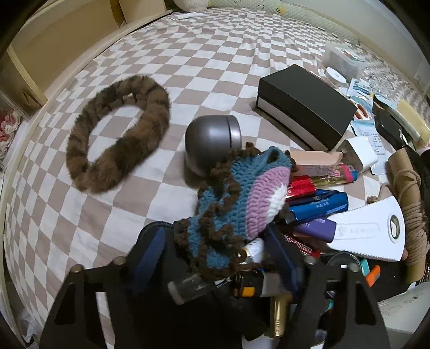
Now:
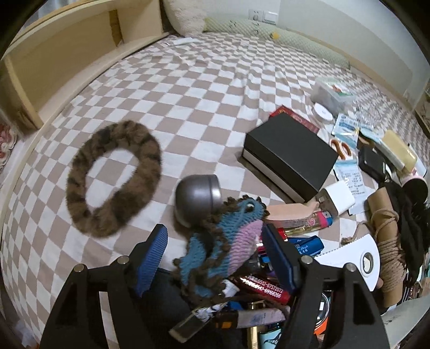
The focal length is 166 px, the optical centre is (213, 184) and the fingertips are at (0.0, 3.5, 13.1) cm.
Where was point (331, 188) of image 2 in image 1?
[353, 140]
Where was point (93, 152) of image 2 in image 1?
[97, 110]
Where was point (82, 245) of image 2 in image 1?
[81, 205]
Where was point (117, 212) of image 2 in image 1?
[118, 158]
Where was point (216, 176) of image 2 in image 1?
[233, 116]
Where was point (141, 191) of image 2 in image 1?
[146, 134]
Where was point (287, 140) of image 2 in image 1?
[304, 87]
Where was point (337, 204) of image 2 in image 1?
[361, 157]
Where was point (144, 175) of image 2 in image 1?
[150, 119]
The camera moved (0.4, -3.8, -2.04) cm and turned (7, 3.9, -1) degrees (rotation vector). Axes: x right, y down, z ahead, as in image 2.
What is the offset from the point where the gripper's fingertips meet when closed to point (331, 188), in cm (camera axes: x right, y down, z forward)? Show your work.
Match in image 1: (353, 140)
Lens distortion: too large to triangulate
Estimated depth ≈ 18.2 cm
Right of the camera ≈ 15.9 cm
Down from the camera ≈ 0.6 cm
Offset = (right, down, depth) − fingertips = (15.9, 0.6, 18.2) − (0.0, 3.5, 13.1) = (15.9, -2.9, 5.1) cm
If I closed now, would that point be between the fingertips? no
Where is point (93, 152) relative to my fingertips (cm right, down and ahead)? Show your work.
Match in image 1: (97, 110)
Lens distortion: too large to triangulate
Estimated depth ≈ 18.8 cm
Right of the camera ≈ -17.2 cm
Down from the camera ≈ -4.5 cm
Offset = (right, down, depth) − fingertips = (-17.2, -4.5, 18.8) − (0.0, 3.5, 13.1) = (-17.2, -8.0, 5.7) cm
If I closed now, would that point be between the fingertips? no
